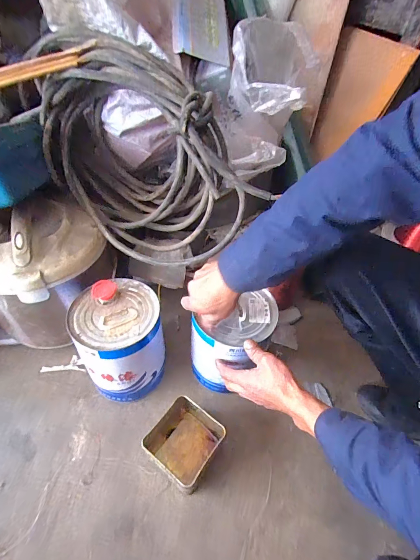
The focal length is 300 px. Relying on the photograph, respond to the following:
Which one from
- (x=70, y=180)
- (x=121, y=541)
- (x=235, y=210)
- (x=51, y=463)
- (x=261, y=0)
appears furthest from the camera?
(x=261, y=0)

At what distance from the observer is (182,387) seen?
0.70 m

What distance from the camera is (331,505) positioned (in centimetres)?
55.6

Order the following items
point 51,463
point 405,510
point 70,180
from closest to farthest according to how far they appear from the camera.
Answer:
point 405,510 → point 51,463 → point 70,180

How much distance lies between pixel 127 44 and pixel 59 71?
135mm

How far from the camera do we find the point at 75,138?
67.6cm

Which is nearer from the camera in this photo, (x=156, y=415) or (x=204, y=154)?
(x=204, y=154)

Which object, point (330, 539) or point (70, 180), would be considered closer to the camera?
point (330, 539)

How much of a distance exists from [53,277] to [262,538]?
59.5 centimetres

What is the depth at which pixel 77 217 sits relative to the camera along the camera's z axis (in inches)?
25.50

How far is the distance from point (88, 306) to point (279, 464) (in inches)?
19.20

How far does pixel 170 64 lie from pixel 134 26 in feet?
0.28

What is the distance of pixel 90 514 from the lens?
0.53 meters

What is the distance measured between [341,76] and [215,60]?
1.115 feet

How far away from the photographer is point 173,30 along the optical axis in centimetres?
67.7

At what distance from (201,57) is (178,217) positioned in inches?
13.39

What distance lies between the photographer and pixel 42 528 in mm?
518

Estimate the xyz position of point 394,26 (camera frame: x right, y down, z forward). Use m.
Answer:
(0.413, -0.566, 0.677)

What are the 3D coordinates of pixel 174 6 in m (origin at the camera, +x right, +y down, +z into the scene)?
(-0.078, -0.597, 0.662)

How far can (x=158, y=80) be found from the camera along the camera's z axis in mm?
551

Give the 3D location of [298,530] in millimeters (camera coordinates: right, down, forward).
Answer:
(156, 438, 530)

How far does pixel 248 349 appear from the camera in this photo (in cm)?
51.6
